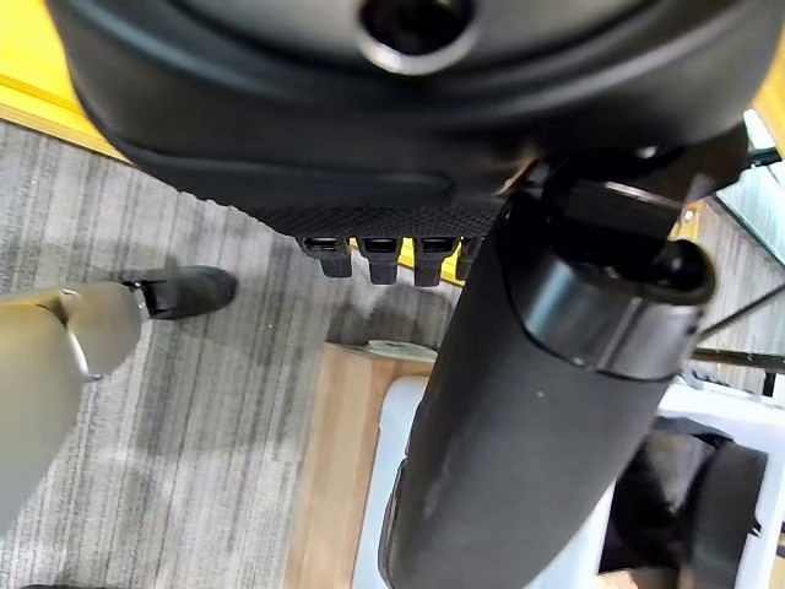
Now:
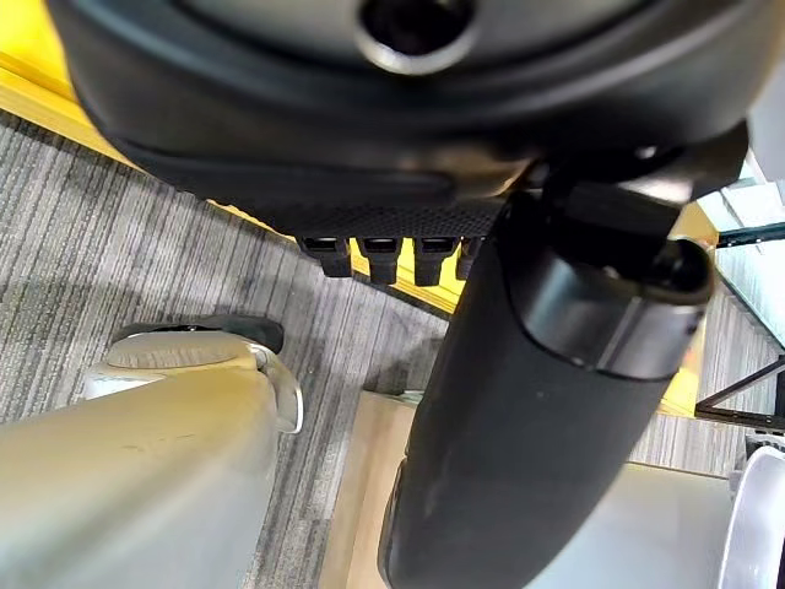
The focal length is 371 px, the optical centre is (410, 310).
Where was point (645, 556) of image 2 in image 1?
hidden
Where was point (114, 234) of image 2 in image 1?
[56, 199]
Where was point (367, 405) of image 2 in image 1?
[331, 357]
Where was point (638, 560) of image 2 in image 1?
hidden
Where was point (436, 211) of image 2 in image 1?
on the gripper
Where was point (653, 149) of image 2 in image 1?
on the gripper
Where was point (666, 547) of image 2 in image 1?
hidden
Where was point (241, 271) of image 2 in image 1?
[186, 228]
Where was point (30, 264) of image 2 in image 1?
out of view
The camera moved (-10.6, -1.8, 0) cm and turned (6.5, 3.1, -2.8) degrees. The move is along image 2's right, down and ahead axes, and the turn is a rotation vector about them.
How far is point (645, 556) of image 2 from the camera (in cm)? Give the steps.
In image 1: hidden, so can't triangulate
Estimated depth ~ 26.2 cm
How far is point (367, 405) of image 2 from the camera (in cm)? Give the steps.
In image 1: (331, 357)
Lens distortion: small
With the camera's turn undone = (331, 357) rotated by (-6.5, -3.1, 2.8) degrees = (305, 397)
Parallax in x = 305 - 367 = -62 px
Pixels from centre = 305 - 410 = -105 px
Depth = (focal length * move right - pixels from centre * move ahead) / parallax = (371 * (-10.6) - (-105) * 0) / (-62) = (-3932.6 - 0) / (-62) = -3932.6 / (-62) = 63.4 cm
